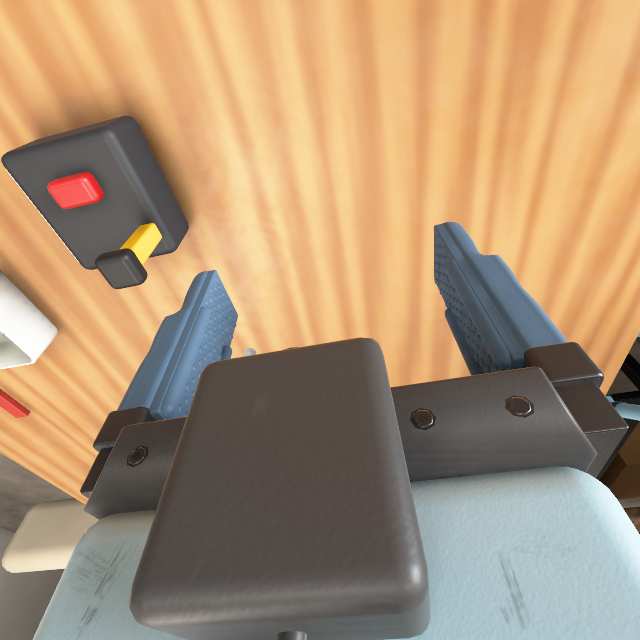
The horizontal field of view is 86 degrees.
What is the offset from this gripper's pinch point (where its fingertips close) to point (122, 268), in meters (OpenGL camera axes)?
(-0.147, 0.017, -0.095)

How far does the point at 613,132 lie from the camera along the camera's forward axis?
0.311m

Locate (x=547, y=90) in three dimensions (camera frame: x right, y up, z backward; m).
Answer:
(0.191, 0.193, -0.290)

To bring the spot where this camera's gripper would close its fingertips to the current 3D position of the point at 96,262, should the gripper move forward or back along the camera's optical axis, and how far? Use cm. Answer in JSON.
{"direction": "forward", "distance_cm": 9.3}

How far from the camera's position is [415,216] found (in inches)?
14.21

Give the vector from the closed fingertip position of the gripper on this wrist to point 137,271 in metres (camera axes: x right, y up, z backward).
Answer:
(-0.139, 0.015, -0.101)

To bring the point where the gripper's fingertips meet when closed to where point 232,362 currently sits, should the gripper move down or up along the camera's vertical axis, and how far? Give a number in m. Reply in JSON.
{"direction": "down", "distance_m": 0.028}

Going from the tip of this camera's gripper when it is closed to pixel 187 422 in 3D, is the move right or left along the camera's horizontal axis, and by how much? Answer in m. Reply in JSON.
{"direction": "left", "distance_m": 0.023}

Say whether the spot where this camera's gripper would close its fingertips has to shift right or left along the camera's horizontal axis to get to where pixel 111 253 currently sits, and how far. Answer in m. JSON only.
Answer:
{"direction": "left", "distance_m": 0.155}

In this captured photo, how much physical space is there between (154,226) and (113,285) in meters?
0.069

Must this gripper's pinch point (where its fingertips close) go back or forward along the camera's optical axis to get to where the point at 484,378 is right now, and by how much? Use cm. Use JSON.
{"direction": "back", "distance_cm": 8.6}

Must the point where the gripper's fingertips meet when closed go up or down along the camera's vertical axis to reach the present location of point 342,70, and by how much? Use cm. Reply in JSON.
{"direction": "up", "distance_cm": 18.1}

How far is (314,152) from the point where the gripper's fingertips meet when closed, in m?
0.210

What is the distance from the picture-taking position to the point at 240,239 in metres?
0.375

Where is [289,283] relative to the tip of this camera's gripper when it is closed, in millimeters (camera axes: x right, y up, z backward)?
(-40, 23, -257)

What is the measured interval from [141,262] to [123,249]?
2.2cm

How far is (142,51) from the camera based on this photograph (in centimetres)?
26.9

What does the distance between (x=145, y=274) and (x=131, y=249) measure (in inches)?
0.88

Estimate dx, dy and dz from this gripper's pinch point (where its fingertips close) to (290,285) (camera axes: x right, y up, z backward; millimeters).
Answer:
(-39, 21, -259)

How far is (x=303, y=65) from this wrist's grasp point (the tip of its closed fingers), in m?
0.219
